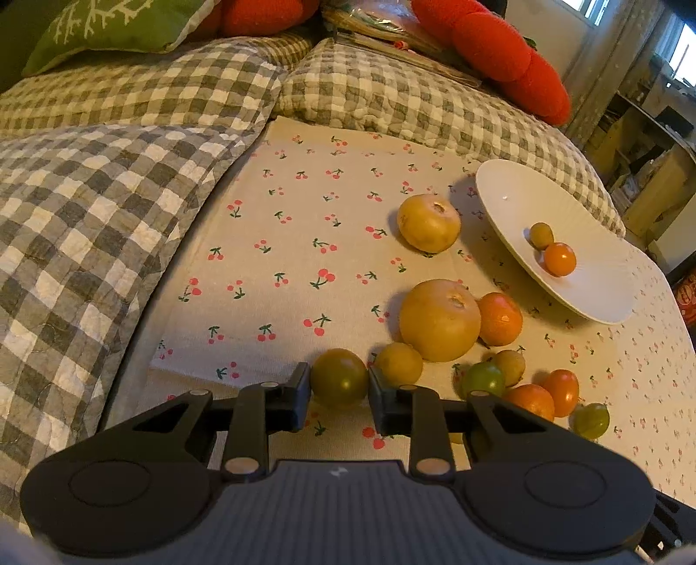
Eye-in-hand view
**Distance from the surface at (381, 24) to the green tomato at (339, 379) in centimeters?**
about 59.3 cm

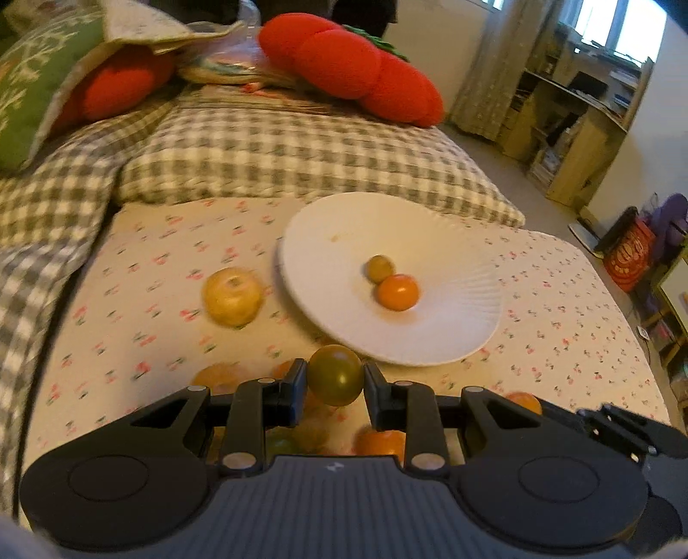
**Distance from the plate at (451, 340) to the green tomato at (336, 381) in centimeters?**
about 14.9 cm

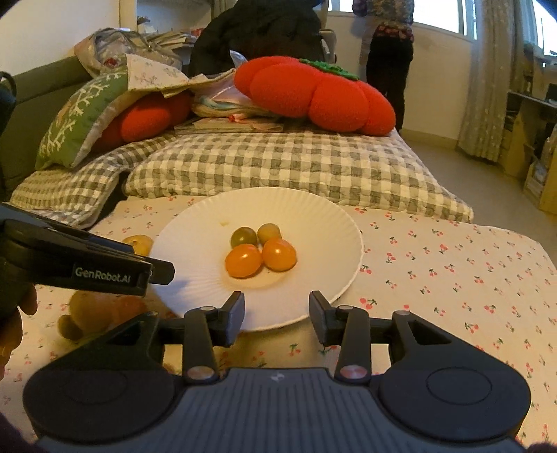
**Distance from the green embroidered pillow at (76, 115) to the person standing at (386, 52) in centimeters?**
about 188.8 cm

